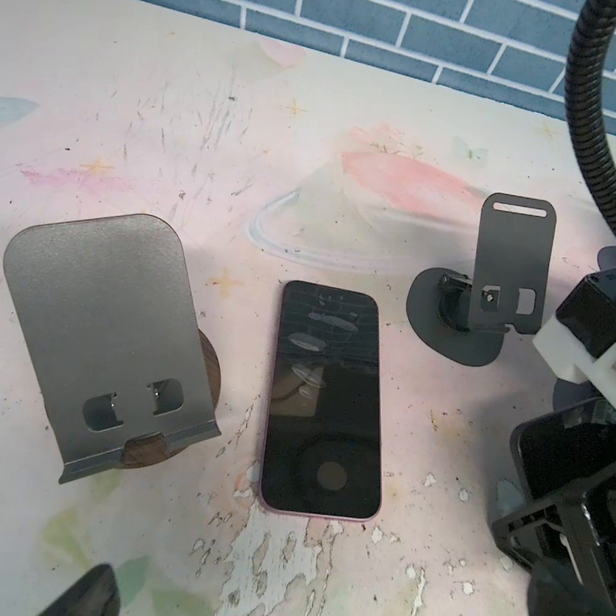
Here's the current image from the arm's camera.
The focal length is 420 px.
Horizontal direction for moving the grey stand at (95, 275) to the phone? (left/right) Right.
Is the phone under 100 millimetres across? Yes.
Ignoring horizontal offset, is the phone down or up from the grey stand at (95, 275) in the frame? Down.
